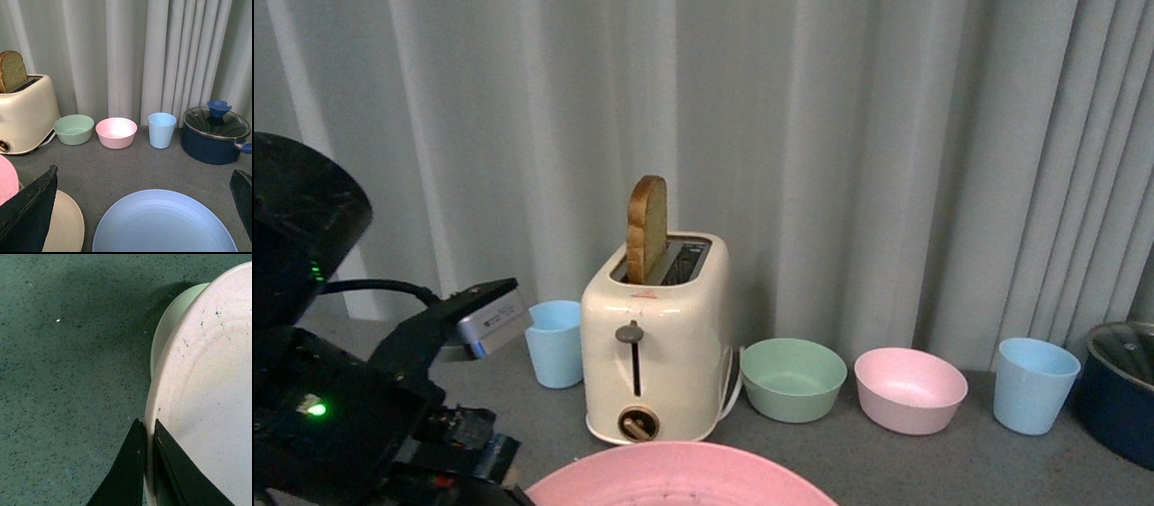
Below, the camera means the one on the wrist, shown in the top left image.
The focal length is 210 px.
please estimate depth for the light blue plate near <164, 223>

38.1 cm.

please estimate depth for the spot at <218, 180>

48.5 cm.

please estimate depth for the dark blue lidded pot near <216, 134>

49.4 cm.

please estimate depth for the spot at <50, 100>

62.9 cm.

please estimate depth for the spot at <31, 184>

8.4 cm.

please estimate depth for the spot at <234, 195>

9.8 cm.

